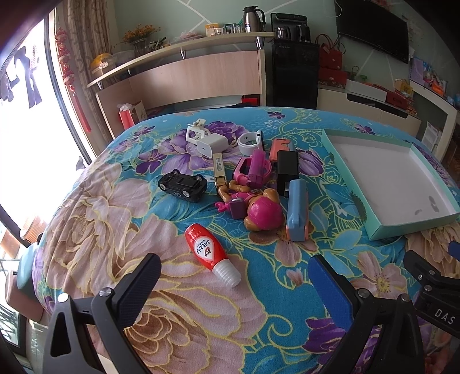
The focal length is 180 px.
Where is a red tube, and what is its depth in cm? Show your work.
Pixel: (206, 248)
Endpoints: (202, 264), (222, 247)
Apparent size = √((222 − 202)² + (264 − 247)²) = 26 px
Real size ≈ 2.5 cm
Depth = focal length × real size / apparent size = 180 × 2.5 / 26 = 17.3 cm
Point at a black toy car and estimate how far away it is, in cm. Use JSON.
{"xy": [187, 187], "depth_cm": 21.6}
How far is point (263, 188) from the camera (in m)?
0.231
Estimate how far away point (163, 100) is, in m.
1.355
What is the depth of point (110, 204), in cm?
24.1
